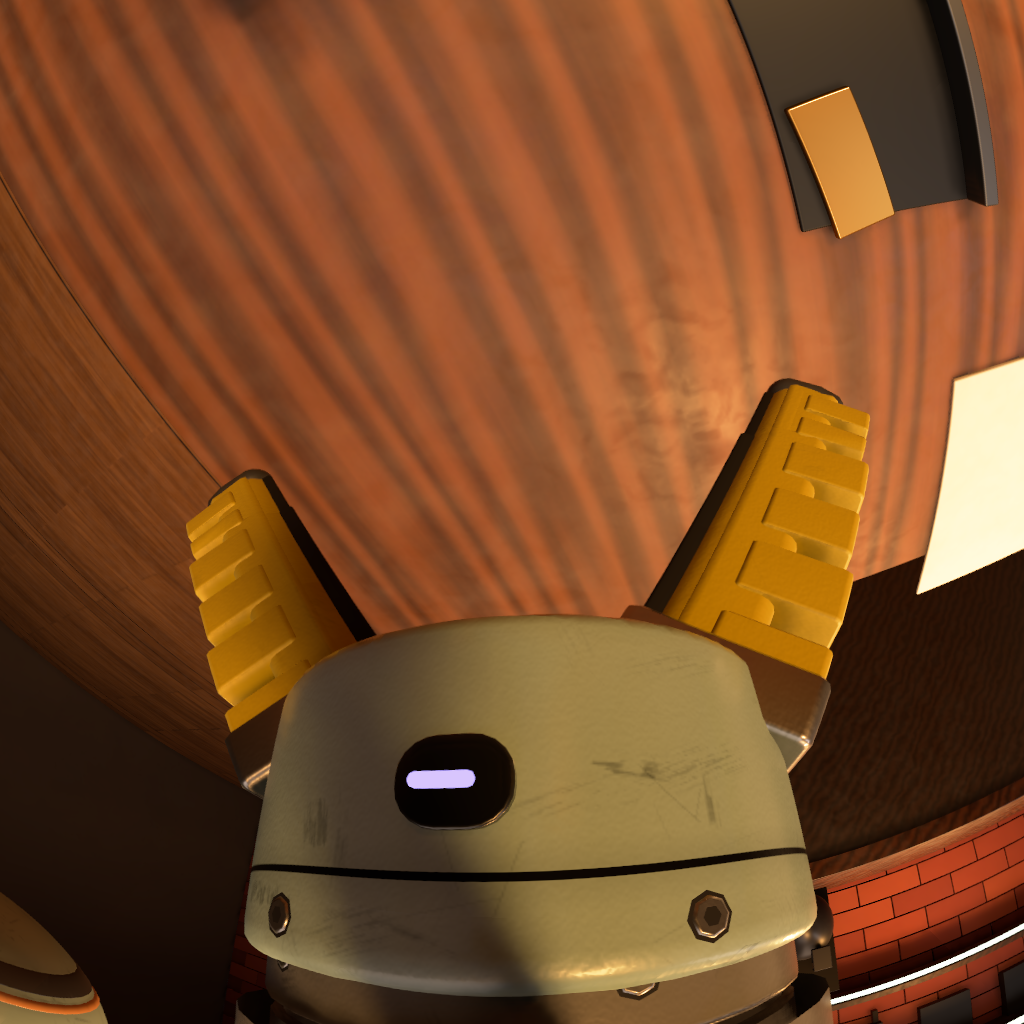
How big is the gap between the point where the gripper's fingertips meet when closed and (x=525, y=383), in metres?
0.237

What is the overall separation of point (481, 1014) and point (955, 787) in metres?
1.585

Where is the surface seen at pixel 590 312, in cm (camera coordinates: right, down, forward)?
(4.9, -12.5, 30.6)

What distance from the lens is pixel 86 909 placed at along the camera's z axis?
189.4 centimetres

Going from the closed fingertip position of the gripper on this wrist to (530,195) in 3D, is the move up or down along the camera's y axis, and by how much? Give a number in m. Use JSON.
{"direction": "up", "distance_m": 0.172}

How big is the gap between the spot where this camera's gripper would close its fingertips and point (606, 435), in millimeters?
263

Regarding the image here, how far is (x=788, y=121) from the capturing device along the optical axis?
0.678 ft

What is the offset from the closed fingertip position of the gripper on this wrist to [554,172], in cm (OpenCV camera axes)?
(2.3, -18.3, 13.0)

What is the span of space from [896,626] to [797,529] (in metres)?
1.689

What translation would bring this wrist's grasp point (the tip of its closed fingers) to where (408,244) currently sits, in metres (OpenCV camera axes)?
(-0.063, -0.152, 0.161)

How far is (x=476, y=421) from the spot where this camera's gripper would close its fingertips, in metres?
0.253

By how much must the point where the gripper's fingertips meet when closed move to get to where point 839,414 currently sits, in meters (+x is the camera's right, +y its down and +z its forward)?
(0.063, -0.010, -0.033)

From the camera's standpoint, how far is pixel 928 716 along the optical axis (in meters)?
1.029

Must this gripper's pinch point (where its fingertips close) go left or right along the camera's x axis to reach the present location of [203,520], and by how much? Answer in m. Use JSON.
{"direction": "left", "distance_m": 0.070}

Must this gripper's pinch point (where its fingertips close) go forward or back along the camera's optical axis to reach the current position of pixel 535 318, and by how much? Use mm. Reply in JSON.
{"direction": "forward", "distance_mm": 192}

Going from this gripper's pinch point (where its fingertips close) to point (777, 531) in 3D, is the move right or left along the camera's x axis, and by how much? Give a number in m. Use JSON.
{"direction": "right", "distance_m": 0.038}

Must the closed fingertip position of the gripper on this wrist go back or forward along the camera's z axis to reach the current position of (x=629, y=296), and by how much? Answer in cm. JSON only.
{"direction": "forward", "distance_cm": 17.9}

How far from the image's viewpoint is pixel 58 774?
222.6cm

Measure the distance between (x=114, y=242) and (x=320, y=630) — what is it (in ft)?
1.257

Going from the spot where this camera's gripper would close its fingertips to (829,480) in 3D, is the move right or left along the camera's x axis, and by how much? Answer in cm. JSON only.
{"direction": "right", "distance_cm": 5.1}
